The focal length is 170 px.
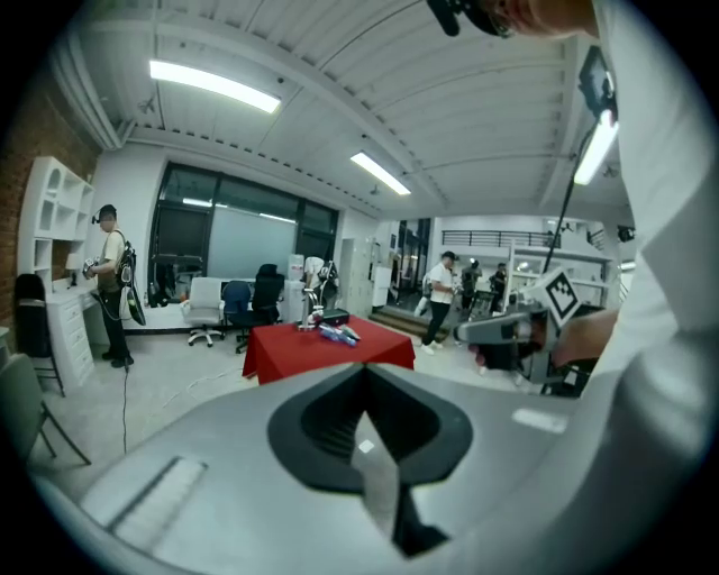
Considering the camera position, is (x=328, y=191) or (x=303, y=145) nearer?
(x=303, y=145)

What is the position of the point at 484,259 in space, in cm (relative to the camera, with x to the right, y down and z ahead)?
(623.6, -107.9, 740.2)

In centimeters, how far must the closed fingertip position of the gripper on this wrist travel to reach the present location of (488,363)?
23.1

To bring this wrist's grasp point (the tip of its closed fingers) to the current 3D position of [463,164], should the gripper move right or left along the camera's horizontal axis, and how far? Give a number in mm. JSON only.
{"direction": "right", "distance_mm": 1482}

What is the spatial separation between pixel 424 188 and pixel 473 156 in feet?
3.061

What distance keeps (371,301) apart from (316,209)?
2584 millimetres

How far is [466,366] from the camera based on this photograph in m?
2.070

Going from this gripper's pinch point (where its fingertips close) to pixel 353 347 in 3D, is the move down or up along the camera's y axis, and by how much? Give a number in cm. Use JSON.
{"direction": "down", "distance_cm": 28.8}

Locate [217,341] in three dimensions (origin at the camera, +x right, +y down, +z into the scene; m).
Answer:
(-1.965, 0.833, 1.838)

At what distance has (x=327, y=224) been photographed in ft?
12.915

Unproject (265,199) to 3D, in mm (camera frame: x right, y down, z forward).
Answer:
(-1828, -1579, 2819)

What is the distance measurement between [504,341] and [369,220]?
15.175ft

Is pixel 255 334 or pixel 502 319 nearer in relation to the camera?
pixel 502 319

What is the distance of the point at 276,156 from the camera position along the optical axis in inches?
88.12

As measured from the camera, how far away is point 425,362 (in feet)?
7.238

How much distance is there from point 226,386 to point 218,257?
6.929 feet

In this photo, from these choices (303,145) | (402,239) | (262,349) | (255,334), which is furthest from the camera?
(402,239)

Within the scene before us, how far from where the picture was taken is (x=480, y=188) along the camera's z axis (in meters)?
2.427

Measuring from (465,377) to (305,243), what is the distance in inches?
145.50

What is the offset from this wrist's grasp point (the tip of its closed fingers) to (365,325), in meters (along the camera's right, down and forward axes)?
(0.026, 0.265, 1.096)

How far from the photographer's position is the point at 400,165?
235.2cm

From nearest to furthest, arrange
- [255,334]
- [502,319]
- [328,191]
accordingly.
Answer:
[502,319]
[255,334]
[328,191]

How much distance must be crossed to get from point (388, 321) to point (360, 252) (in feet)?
5.497

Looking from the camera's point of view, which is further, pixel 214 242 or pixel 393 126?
pixel 214 242

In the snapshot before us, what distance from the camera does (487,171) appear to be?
76.16 inches

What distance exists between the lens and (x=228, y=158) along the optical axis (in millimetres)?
1834

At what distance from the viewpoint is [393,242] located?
5433 millimetres
